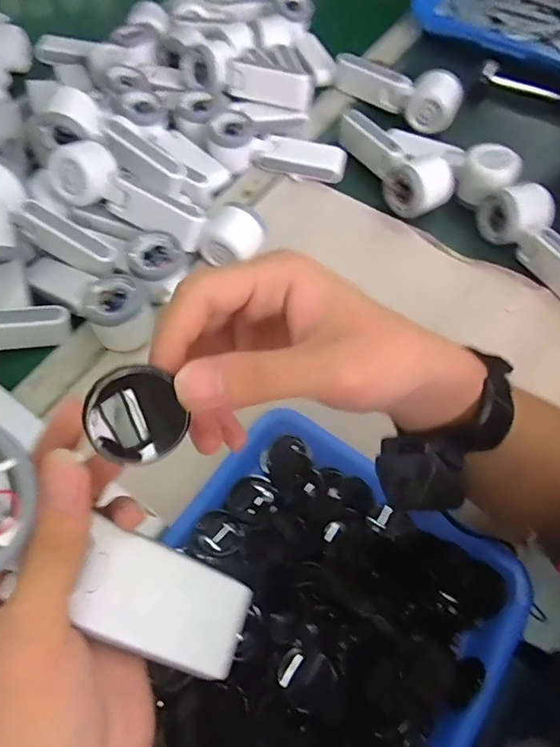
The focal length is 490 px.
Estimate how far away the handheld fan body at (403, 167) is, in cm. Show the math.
Edges: (351, 108), (429, 212)
Physical size ~ 15.5 cm
Size in pixels = sqrt((429 - 351)**2 + (212 - 108)**2) = 130 px
Distance = focal length * physical size / size in pixels = 490 * 15.5 / 130 = 58.4 cm
